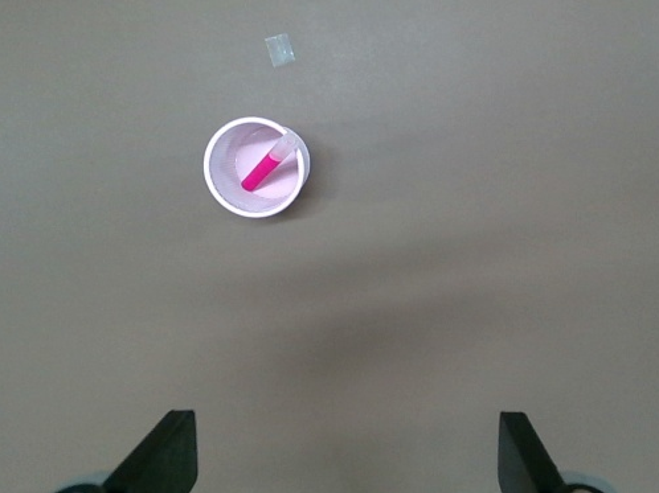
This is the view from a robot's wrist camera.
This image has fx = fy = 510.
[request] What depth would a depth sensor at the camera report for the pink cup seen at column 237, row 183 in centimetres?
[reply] About 54.4 cm
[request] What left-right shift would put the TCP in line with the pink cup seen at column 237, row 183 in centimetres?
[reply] Left by 14.4 cm
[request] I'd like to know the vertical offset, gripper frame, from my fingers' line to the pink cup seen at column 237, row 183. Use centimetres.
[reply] Up by 7.6 cm
